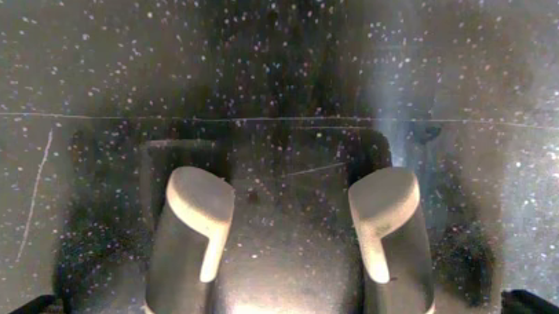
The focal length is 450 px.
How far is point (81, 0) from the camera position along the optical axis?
0.074 m

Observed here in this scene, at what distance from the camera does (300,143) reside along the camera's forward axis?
8.5 cm

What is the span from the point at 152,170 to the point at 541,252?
0.084 meters

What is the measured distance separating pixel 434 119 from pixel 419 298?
0.033 metres

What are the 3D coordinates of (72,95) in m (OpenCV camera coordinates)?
(-0.037, -0.011, 0.079)

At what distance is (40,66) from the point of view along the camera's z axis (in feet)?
0.253

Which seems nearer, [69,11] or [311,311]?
[69,11]

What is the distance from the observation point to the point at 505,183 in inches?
3.58

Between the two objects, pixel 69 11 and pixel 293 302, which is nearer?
pixel 69 11

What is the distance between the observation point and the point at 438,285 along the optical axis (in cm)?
9.9

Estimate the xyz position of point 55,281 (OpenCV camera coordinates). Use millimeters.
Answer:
(-47, 26, 92)

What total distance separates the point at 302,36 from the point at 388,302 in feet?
0.164

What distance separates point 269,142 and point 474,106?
0.039 meters

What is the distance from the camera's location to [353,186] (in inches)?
3.29

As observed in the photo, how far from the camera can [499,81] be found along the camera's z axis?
0.083 meters

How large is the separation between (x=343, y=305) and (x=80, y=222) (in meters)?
0.058

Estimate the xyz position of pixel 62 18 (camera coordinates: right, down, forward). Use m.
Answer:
(-0.037, -0.023, 0.075)

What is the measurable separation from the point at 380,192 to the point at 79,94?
0.184 feet

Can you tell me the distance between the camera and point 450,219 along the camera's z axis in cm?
9.3

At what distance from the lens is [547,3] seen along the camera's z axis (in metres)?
0.079

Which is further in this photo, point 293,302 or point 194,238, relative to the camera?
point 293,302
